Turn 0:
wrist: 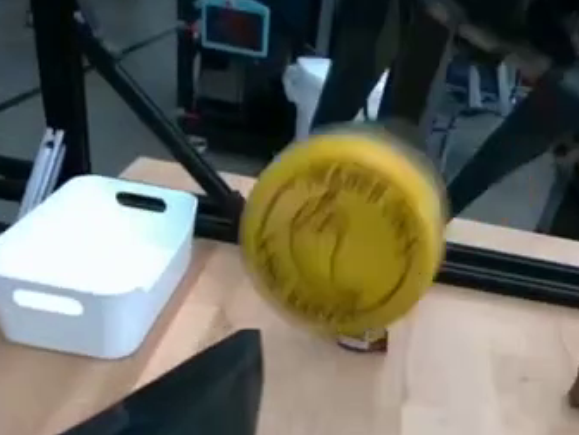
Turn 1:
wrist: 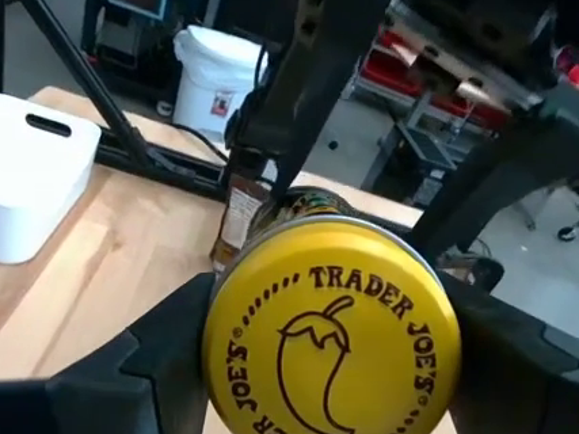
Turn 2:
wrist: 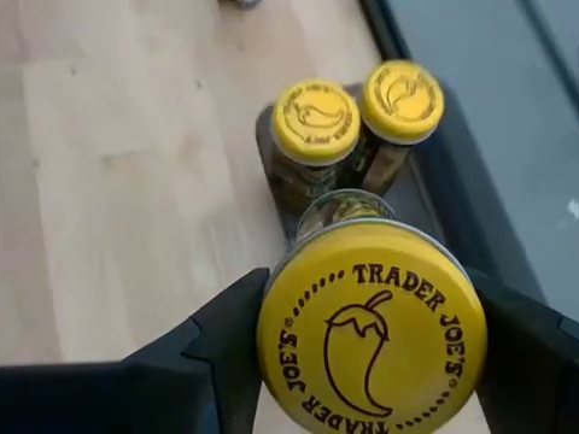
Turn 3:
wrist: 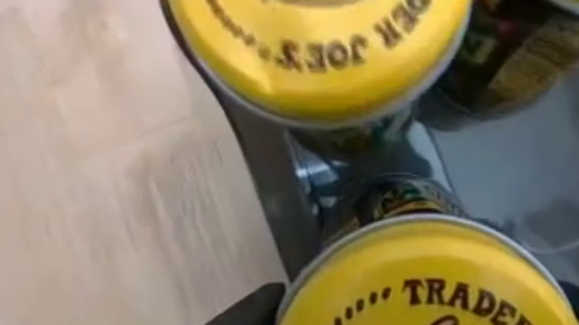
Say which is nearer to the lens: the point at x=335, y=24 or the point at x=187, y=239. The point at x=335, y=24.
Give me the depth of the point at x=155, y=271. 0.200 m.
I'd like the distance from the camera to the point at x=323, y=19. 0.080 m.
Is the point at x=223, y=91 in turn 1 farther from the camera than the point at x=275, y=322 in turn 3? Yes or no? Yes.
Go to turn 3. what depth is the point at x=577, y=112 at 0.181 m.
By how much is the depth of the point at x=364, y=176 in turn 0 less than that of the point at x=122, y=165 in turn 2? 0.189 m.
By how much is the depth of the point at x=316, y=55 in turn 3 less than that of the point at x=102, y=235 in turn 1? 0.423 m.
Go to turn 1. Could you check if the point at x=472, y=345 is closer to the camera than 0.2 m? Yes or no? Yes.
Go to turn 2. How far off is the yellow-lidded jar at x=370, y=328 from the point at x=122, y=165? 0.288 m.
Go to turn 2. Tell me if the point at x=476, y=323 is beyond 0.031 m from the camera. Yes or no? Yes.
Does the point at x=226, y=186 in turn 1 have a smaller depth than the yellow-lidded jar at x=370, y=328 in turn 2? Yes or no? No.
